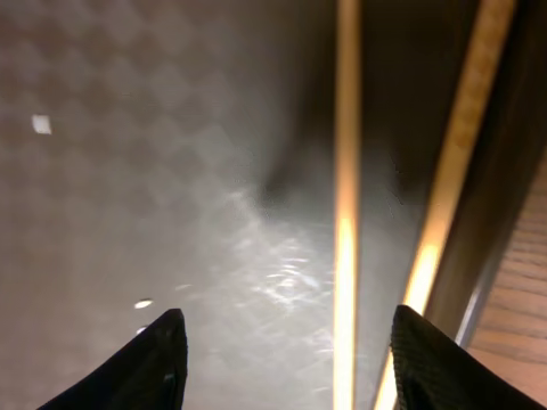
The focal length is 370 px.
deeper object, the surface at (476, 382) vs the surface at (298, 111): surface at (298, 111)
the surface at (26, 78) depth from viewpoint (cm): 14
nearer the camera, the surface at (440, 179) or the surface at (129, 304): surface at (440, 179)
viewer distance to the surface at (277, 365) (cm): 15
